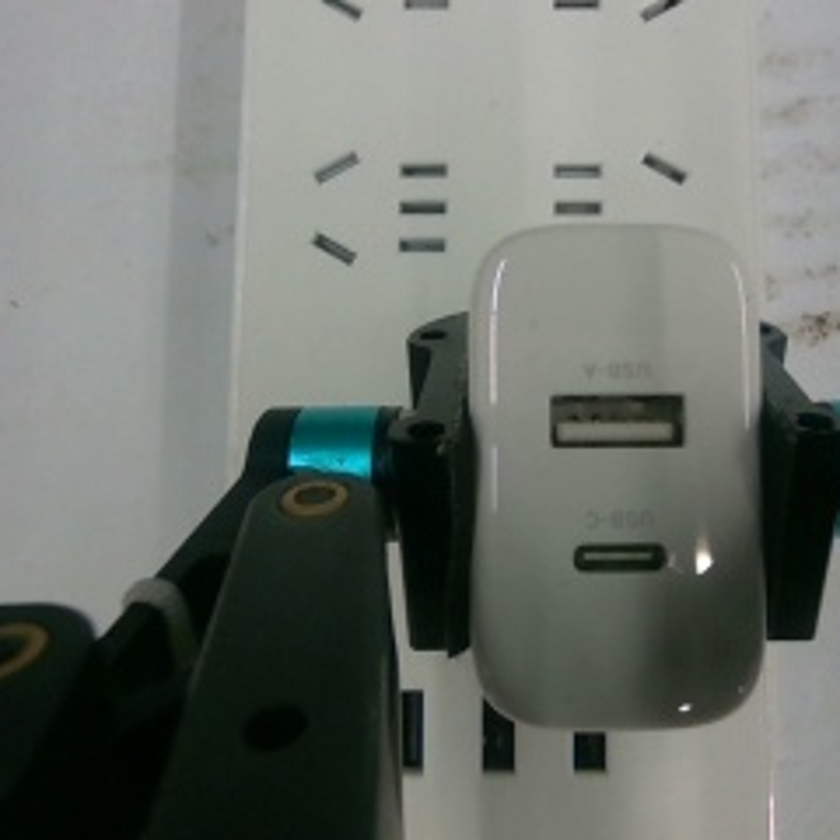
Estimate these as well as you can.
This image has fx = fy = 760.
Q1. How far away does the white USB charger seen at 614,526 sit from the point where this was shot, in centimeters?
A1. about 8.9 cm

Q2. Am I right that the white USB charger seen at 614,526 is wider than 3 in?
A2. no

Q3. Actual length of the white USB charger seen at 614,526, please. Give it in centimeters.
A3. about 6.0 cm

